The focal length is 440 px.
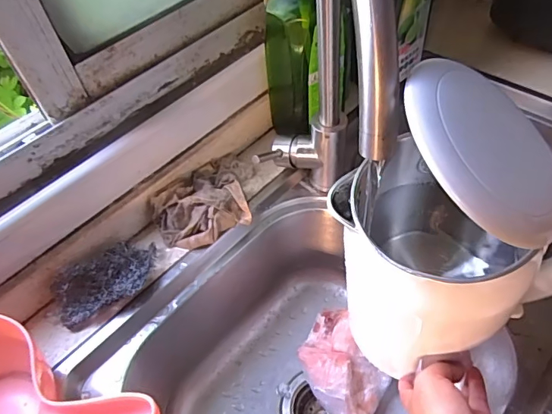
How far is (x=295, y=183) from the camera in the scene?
0.634m

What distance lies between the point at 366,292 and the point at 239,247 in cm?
17.7

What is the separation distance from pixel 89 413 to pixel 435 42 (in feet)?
2.371

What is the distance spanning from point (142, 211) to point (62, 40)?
0.678 ft

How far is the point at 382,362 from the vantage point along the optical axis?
469 millimetres

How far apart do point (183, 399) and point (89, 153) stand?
34.3 centimetres

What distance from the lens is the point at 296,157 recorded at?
0.571m

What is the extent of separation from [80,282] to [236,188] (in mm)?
208

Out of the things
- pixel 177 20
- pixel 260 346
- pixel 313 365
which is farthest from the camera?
pixel 260 346

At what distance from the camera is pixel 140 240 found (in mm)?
545

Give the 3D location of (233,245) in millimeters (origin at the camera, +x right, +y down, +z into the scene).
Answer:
(-54, 49, 567)

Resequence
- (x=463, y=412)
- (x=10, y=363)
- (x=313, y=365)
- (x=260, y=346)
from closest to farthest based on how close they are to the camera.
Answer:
(x=463, y=412) < (x=10, y=363) < (x=313, y=365) < (x=260, y=346)

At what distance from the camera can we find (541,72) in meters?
0.683

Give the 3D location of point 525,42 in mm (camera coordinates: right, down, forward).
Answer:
(402, -265, 717)

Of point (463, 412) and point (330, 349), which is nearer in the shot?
point (463, 412)

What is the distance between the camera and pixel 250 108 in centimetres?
61.7

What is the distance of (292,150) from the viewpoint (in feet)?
1.875

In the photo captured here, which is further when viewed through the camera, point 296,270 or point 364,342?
point 296,270

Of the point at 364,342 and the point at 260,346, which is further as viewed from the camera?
the point at 260,346

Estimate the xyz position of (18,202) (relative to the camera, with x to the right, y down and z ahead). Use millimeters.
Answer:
(-265, -4, 458)

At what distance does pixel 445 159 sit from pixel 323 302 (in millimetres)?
480

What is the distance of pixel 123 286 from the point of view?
505 millimetres

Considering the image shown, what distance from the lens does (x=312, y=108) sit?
22.57 inches
